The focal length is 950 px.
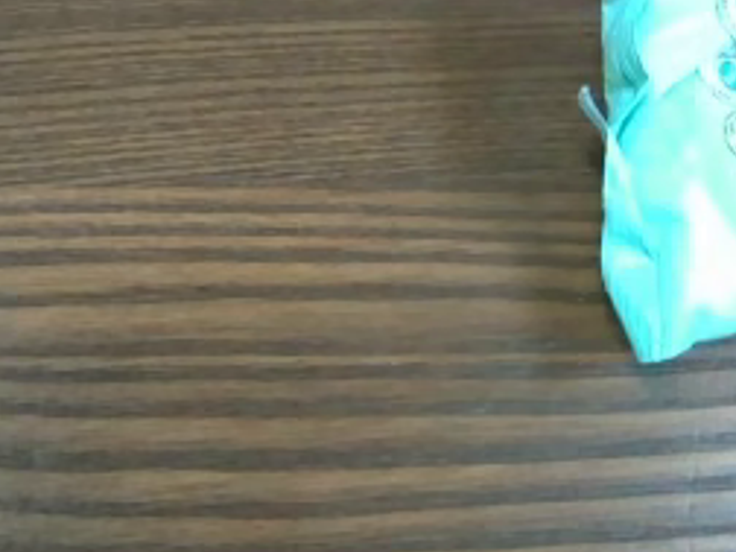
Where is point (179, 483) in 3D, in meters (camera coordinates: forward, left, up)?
(0.167, 0.034, -0.037)

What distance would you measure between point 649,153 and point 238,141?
0.077m

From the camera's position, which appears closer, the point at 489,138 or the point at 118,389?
the point at 118,389

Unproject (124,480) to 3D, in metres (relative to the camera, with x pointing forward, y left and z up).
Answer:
(0.164, 0.044, -0.037)

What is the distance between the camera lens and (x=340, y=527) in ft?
0.563

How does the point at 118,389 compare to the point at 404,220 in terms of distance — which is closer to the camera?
the point at 118,389

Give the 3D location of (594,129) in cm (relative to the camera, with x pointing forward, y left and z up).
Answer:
(21.2, -4.6, 3.0)

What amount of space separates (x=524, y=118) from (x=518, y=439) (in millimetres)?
68

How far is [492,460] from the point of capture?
0.601ft

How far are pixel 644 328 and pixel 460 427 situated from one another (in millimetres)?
38

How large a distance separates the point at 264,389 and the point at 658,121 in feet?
0.287

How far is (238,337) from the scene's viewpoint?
178 mm

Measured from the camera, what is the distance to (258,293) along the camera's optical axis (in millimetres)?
181

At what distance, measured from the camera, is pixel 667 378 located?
0.198 meters

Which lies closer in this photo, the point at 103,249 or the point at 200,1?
the point at 103,249

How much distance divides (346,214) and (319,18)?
0.044 metres

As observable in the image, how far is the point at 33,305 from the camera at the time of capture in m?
0.170

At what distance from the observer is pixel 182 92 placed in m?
0.191

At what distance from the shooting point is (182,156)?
186 millimetres

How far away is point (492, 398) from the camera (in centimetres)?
18.7

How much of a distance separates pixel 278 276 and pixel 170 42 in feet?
0.178
